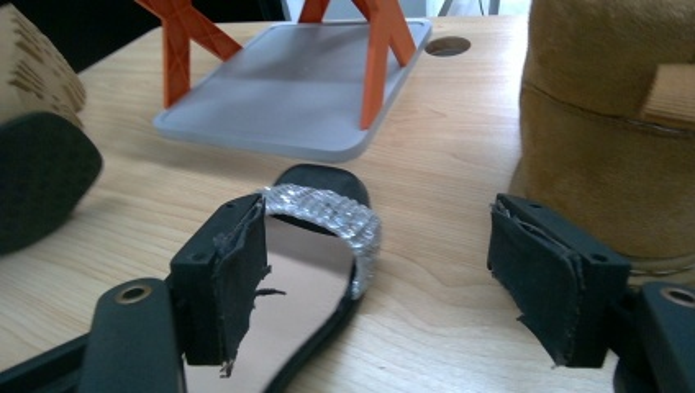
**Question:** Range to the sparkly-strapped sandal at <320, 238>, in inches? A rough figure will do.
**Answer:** 9 in.

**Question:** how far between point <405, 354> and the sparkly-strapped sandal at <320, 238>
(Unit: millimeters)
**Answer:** 82 mm.

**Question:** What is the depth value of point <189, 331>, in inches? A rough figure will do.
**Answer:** 3 in.

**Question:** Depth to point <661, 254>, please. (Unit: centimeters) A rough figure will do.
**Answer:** 13 cm.

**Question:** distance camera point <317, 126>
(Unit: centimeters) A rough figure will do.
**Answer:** 31 cm.

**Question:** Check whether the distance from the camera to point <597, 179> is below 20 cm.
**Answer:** Yes.

